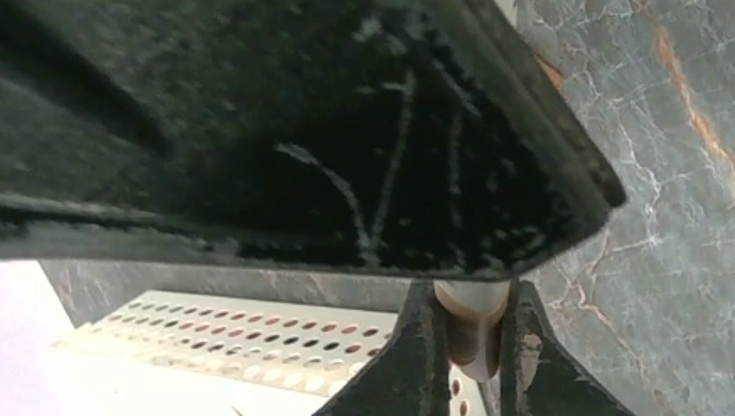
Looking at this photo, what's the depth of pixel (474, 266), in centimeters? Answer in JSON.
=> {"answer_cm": 6.7}
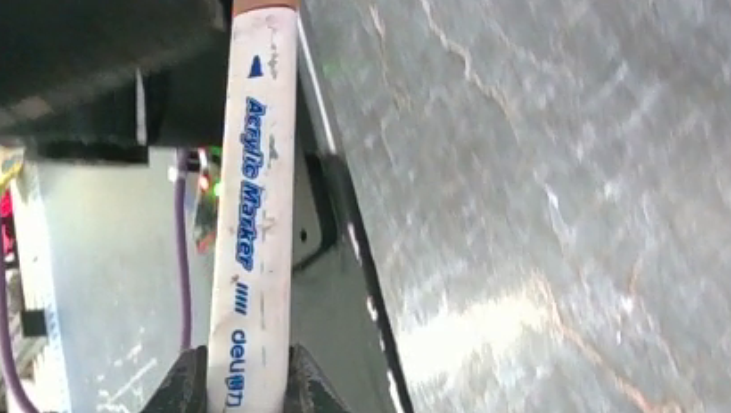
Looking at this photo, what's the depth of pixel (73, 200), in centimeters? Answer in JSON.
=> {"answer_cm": 67.2}
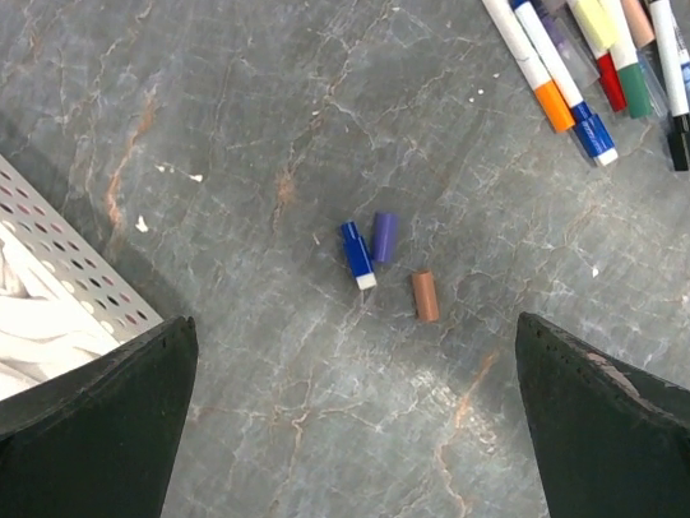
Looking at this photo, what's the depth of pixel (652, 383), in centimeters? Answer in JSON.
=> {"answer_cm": 9.3}
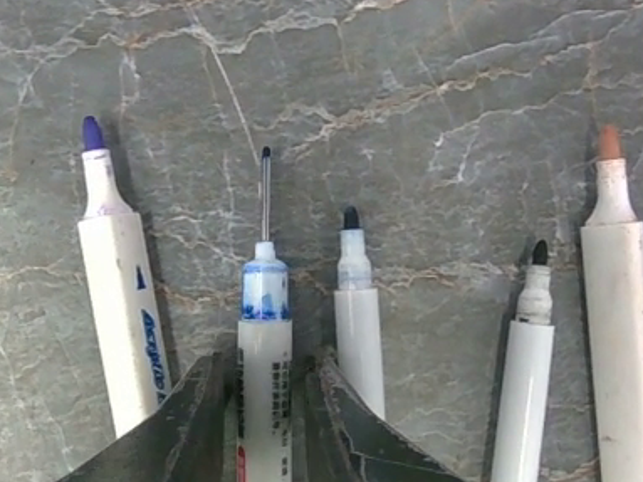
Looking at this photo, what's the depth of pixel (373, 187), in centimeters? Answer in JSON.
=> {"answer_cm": 15.6}
